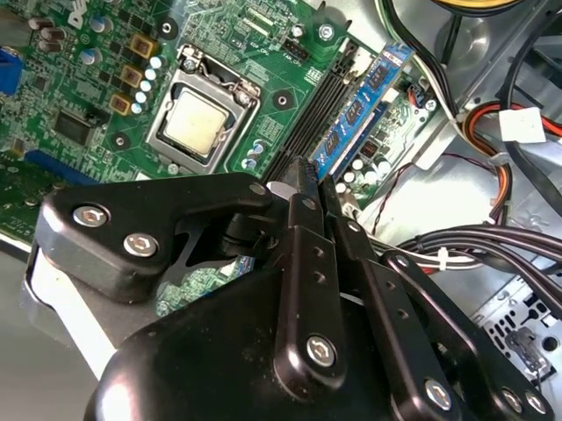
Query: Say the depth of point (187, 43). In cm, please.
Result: 19.2 cm.
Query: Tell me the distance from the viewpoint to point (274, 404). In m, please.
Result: Roughly 0.060 m from the viewpoint.
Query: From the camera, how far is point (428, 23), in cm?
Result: 19.1 cm or so.
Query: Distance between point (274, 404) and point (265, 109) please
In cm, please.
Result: About 17.3 cm, straight-line.
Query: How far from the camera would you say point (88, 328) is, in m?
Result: Point (88, 328) sits about 0.069 m away.
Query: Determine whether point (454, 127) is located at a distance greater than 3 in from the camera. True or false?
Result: true
